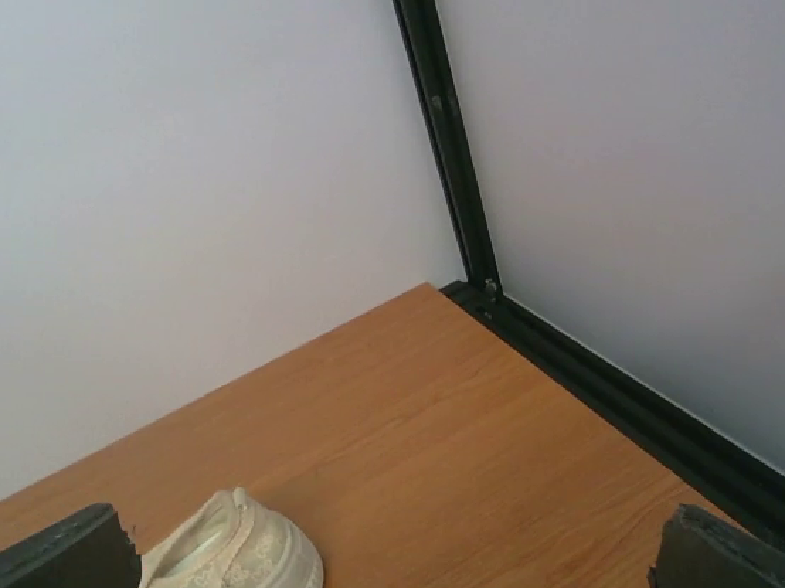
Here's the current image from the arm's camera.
Up or down, in the image from the gripper's camera, to point the fingers at the shoe at (x=233, y=581)?
Answer: Down.
how far forward along the gripper's axis is the shoe at (x=233, y=581) relative to the finger tips
In centimeters, please. No need to be exact.
Answer: 16 centimeters.
By how much, and which way, is the shoe at (x=233, y=581) off to the side of the gripper, in centimeters? No need to be exact.
Answer: Left by 9 centimeters.
